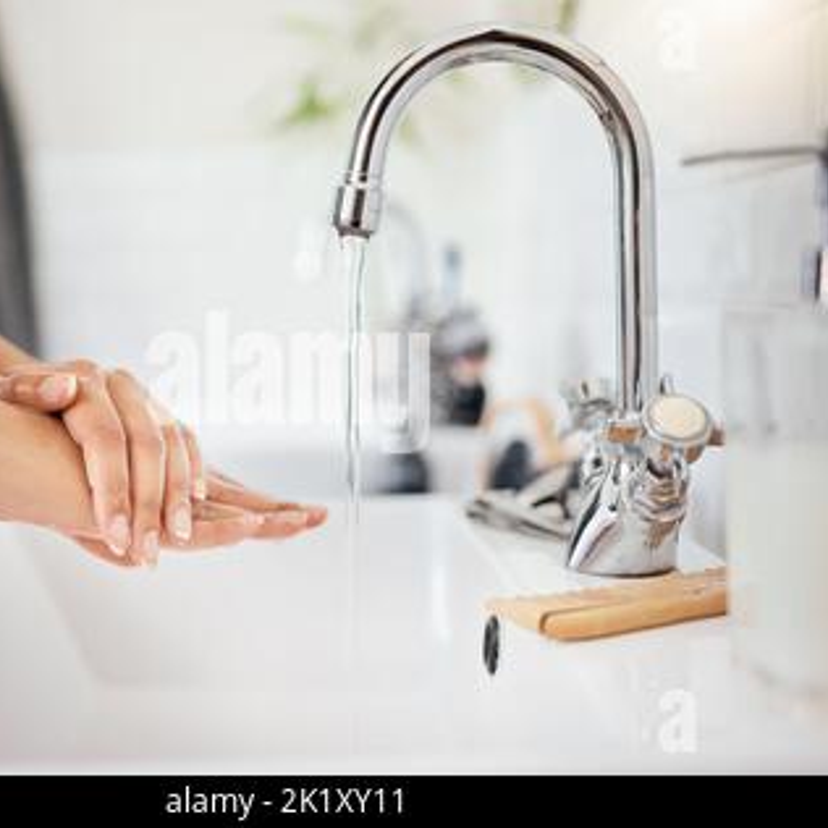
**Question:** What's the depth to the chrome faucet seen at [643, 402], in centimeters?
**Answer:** 85.4 centimeters

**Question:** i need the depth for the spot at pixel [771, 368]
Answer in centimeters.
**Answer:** 68.1 centimeters

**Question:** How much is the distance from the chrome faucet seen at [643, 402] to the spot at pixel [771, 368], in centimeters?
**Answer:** 17.4 centimeters

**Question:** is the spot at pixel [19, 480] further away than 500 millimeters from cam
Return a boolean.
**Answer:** true

